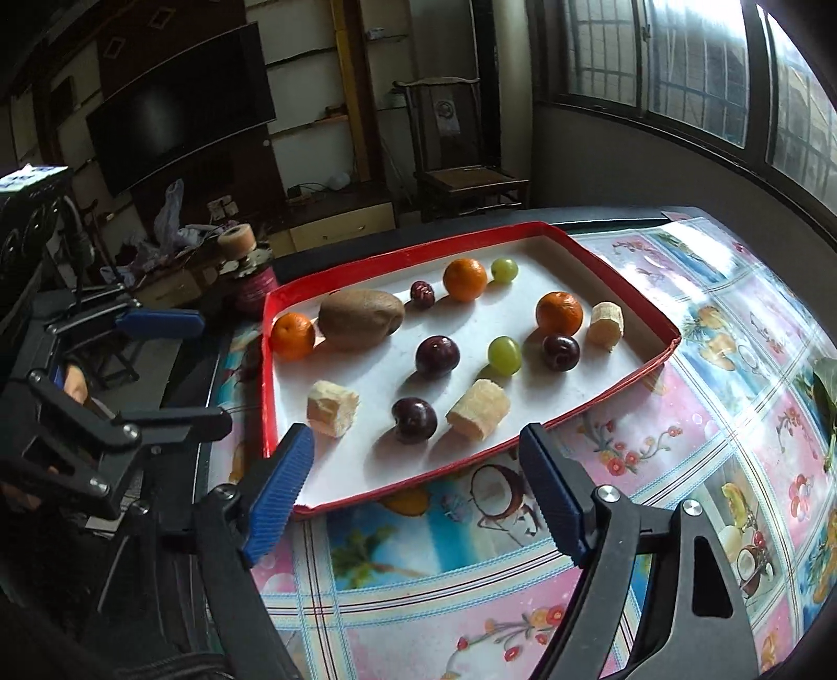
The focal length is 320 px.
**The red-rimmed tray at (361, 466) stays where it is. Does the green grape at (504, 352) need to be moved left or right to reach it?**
left

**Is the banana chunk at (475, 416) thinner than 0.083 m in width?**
yes

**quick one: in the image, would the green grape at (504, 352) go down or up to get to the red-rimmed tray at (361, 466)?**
down

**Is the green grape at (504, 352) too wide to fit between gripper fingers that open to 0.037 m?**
no

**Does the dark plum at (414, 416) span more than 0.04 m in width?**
no

